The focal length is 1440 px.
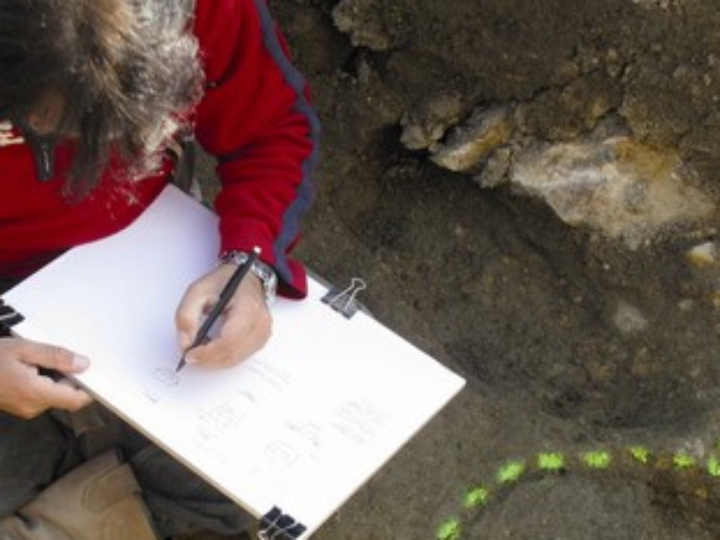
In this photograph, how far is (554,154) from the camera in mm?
3103

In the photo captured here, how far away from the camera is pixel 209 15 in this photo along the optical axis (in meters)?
2.28

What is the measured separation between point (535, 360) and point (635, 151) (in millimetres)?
486

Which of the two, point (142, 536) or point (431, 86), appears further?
point (431, 86)

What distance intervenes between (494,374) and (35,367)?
1.09m

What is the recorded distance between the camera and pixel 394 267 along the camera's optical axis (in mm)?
3119

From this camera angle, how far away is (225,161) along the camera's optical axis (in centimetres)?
255

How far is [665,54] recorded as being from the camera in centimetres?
298

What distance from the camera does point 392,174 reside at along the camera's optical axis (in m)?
3.25

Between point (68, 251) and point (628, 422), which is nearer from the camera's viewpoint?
point (68, 251)

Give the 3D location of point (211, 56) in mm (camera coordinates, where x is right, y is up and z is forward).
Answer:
(-240, 342, 2345)

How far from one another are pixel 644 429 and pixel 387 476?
20.3 inches

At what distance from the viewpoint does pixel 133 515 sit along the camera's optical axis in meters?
2.48

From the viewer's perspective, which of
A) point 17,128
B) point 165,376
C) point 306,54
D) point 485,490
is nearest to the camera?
point 17,128

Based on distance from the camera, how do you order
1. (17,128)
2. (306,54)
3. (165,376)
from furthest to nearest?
(306,54)
(165,376)
(17,128)

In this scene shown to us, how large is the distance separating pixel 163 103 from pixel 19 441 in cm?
90

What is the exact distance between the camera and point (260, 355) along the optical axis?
2.38 m

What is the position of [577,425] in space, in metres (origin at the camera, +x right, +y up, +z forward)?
(0.43, -0.30, 2.84)

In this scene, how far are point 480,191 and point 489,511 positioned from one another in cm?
80

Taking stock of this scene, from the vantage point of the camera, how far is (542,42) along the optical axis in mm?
3040

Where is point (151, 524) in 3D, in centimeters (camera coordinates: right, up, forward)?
(-36, -44, 249)

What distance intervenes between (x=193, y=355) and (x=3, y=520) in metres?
0.50
